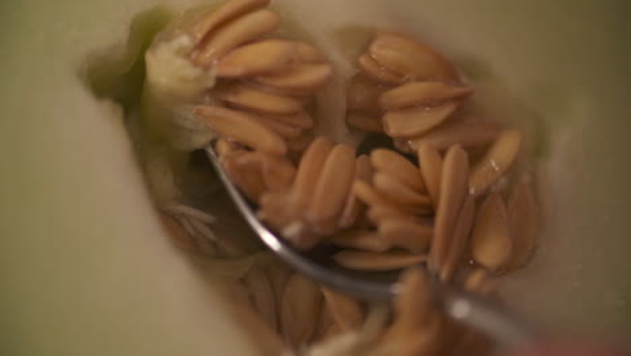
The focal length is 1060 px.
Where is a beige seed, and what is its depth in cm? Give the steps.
Pixel: (449, 202)
Endpoints: (436, 270), (460, 147)
Span in the image = √((460 - 436)² + (270 - 147)²) = 125 px
True span ≈ 1.2 cm
Depth = focal length × true span / span in the image = 1060 × 1.2 / 125 = 10.2 cm
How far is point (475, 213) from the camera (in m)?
0.110
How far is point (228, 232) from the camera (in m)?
0.117
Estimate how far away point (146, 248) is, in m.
0.104
